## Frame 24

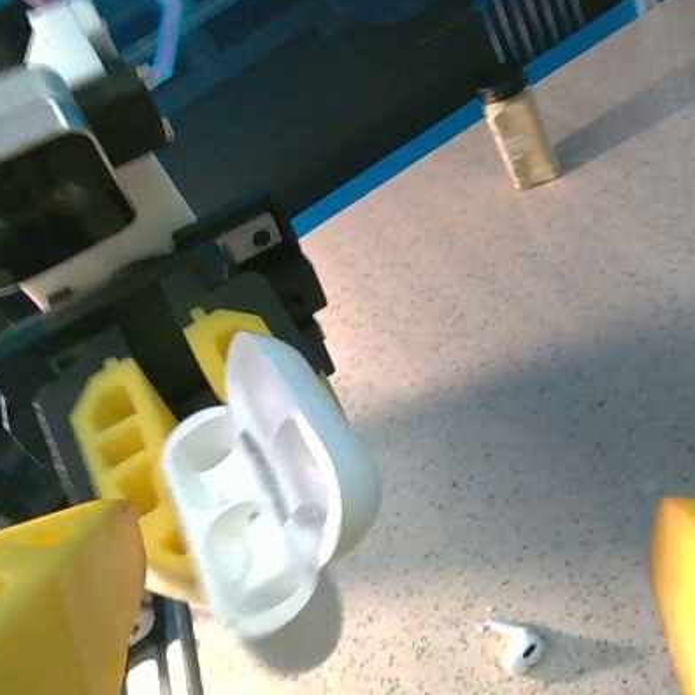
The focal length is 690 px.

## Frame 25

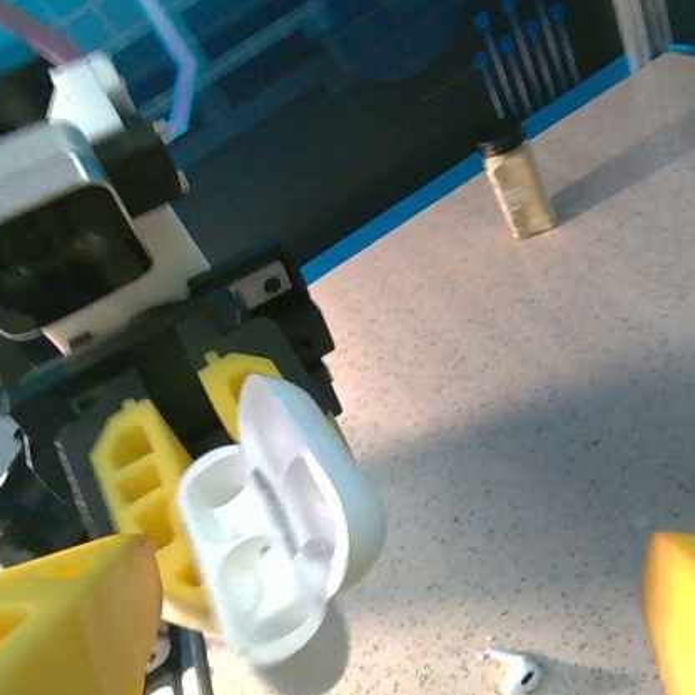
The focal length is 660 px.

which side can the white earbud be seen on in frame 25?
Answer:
Right
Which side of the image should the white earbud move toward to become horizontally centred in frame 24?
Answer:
Left
